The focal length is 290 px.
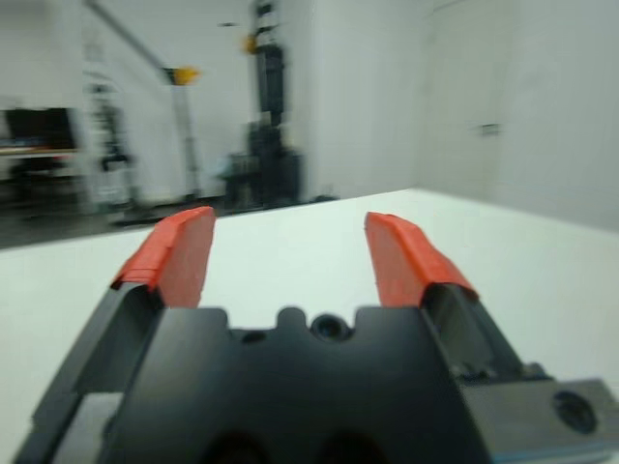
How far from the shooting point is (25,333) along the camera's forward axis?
23.7cm

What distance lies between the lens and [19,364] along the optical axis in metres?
0.205
